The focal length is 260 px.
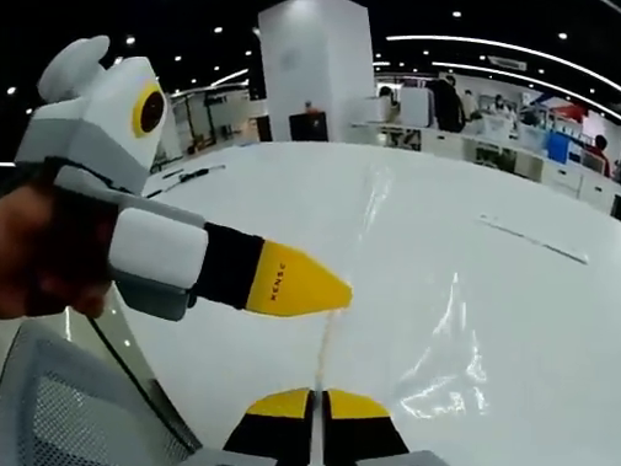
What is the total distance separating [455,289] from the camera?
301mm

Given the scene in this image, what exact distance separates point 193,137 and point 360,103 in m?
4.243

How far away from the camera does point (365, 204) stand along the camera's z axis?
0.564 m

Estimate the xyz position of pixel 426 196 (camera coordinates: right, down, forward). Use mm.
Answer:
(283, -97, 594)

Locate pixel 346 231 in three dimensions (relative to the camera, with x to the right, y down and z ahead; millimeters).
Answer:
(63, -2, 461)

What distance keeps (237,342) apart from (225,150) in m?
1.576

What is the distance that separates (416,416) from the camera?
16.7cm

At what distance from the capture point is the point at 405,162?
89.1 centimetres

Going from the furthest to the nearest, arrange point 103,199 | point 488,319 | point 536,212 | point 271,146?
1. point 271,146
2. point 536,212
3. point 488,319
4. point 103,199

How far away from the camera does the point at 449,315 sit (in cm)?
26.5

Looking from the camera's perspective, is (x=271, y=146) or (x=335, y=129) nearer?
(x=271, y=146)

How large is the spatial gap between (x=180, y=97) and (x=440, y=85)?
5.247 m

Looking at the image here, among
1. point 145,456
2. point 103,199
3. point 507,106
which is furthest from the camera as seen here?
point 507,106

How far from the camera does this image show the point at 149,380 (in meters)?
0.215

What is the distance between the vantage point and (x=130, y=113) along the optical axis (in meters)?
0.088

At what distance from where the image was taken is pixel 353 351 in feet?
0.788

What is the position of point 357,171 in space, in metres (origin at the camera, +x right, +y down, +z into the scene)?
(0.148, -0.199, 0.810)

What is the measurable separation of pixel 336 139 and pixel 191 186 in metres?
2.011

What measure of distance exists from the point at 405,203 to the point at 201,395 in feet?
1.741

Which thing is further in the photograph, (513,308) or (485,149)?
(485,149)

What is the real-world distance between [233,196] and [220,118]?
18.157 feet

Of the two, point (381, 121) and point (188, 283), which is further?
point (381, 121)

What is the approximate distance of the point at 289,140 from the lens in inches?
116.59
